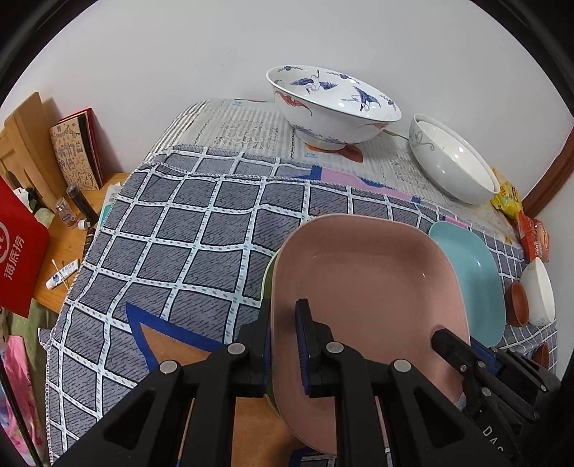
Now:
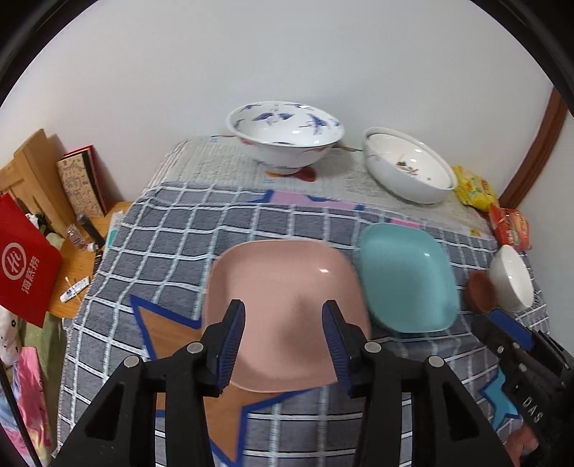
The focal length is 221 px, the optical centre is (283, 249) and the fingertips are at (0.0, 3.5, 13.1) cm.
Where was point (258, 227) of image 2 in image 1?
[311, 211]
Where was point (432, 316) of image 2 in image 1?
[486, 326]
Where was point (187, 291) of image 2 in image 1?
[215, 300]
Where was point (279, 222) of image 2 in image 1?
[336, 206]
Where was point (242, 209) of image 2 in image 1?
[287, 185]
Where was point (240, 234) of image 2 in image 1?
[288, 218]
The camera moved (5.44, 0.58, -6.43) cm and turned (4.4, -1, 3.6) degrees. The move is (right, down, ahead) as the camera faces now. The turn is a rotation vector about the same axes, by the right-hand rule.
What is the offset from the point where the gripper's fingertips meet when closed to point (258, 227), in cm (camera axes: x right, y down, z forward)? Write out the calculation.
Same point in image 1: (311, 211)
Lens distortion: small
Corrected for the turn = (311, 211) rotated by (-4.4, 1, -3.6) degrees = (313, 226)
Parallax in x = 313 - 258 = 55 px
Pixels from centre = 313 - 283 = 30 px
Depth = (focal length * move right - pixels from centre * move ahead) / parallax = (221 * 5.44 - 30 * (-6.43)) / 55 = (1202.24 - (-192.9)) / 55 = 1395.14 / 55 = 25.4 cm
Right of the camera = (x - centre x) * depth / focal length = (258 - 283) * 25.4 / 221 = -2.9 cm
Down from the camera = (y - centre y) * depth / focal length = (227 - 249) * 25.4 / 221 = -2.5 cm
From the fingertips = (right, down, depth) - fingertips = (-2.9, -2.5, 25.4) - (0.0, 3.5, 13.1) = (-2.9, -6.0, 12.3) cm
Between the fingers? no
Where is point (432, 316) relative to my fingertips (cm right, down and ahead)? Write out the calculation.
Same point in image 1: (486, 326)
Lens distortion: too large to triangulate
Depth by eye ≈ 21.3 cm
Right of the camera ≈ 17.9 cm
Down from the camera ≈ 8.0 cm
From the fingertips = (right, down, depth) - fingertips = (17.9, 8.0, 21.3) - (0.0, 3.5, 13.1) = (17.9, 4.5, 8.2) cm
Between the fingers? no
